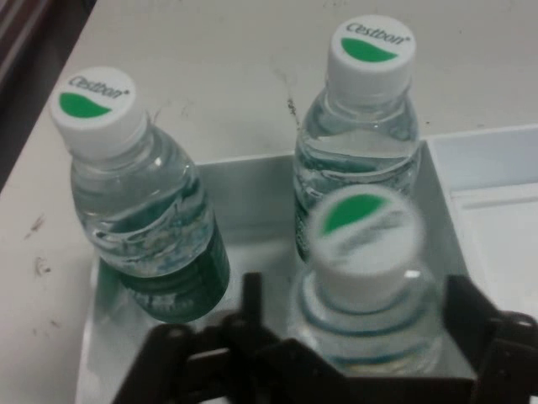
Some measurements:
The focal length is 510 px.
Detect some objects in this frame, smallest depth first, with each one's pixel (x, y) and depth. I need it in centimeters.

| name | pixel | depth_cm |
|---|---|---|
| clear plastic water bottle | [361, 128] | 20.9 |
| clear plastic water bottle | [139, 199] | 21.0 |
| white plastic tray | [477, 193] | 27.6 |

